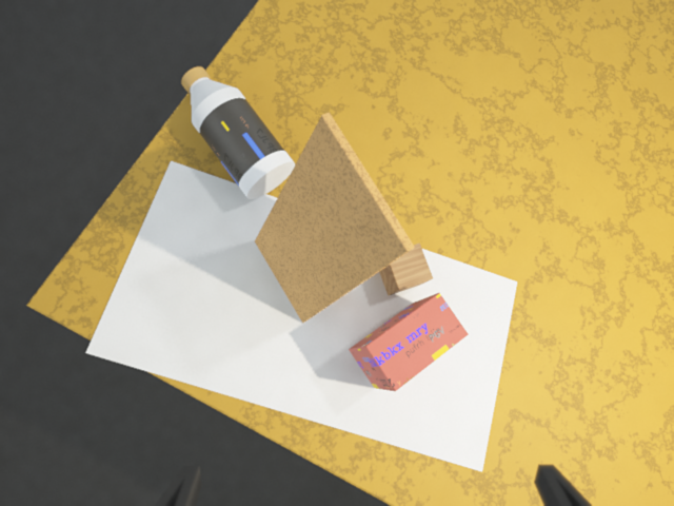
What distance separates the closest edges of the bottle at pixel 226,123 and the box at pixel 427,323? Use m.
0.196 m.

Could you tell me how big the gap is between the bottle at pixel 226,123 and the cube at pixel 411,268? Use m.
0.139 m.

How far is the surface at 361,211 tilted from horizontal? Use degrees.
79°.

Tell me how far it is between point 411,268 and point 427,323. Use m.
0.071 m.

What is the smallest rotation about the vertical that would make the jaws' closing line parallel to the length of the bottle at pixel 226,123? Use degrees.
52°.

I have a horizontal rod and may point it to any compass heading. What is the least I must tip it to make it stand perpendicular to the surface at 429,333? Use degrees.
90°.

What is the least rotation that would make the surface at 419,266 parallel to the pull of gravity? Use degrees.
90°.

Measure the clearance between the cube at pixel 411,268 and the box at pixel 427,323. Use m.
0.016 m.

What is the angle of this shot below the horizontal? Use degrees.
72°.

